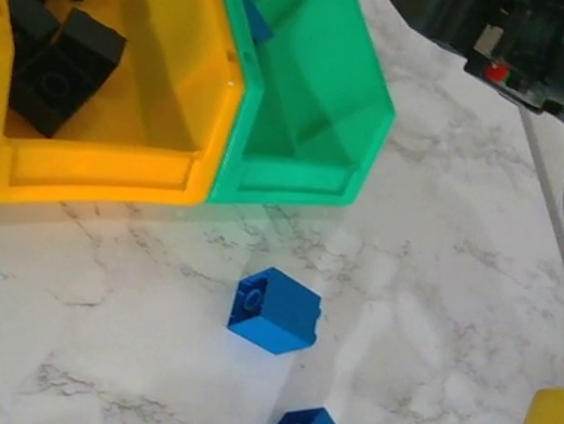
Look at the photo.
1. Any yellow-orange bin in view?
yes
